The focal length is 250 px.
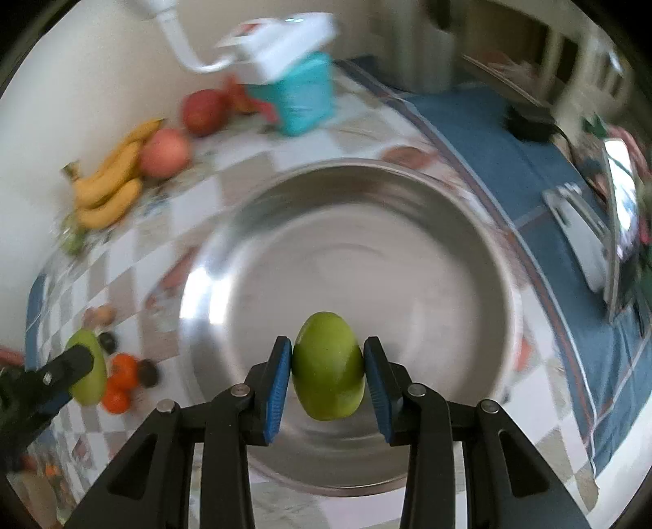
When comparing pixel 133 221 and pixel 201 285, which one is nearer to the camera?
pixel 201 285

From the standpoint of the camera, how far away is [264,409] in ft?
0.24

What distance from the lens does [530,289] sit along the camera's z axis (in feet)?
0.50

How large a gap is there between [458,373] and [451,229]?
102 millimetres

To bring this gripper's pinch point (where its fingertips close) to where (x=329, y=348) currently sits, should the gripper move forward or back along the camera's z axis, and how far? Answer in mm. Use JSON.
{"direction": "back", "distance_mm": 18}

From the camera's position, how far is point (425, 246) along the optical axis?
179mm

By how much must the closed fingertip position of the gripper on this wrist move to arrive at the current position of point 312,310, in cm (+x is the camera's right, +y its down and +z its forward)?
(-1.0, -1.4, 5.5)

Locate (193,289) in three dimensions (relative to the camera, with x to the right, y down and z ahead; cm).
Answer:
(-10.2, 0.7, 17.6)

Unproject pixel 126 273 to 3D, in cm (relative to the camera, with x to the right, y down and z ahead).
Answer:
(-24.5, -0.8, 23.7)

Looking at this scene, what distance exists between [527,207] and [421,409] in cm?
22.5

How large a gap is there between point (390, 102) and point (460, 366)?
303mm

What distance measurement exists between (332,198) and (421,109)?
186 mm

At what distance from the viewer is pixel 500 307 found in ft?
0.43

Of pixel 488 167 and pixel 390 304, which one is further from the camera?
pixel 488 167

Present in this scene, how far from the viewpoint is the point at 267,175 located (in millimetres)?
237

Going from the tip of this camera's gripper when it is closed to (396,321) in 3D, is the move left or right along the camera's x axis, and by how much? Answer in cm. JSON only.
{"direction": "right", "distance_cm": 4.9}

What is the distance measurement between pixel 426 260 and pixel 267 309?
127 millimetres

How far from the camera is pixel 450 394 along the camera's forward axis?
13.9 centimetres

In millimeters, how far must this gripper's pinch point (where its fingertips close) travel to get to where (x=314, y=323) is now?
17

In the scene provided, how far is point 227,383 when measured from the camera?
16.7 cm

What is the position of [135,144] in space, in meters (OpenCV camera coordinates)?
(-0.270, -0.193, 0.239)

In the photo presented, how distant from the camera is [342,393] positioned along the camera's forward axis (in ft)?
0.36

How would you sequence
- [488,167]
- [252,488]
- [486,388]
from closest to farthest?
[486,388] → [252,488] → [488,167]

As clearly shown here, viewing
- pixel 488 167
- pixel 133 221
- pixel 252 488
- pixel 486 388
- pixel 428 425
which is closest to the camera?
pixel 428 425

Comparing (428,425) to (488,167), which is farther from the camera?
(488,167)

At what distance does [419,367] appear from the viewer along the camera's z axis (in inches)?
6.10

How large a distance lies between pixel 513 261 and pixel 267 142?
0.932ft
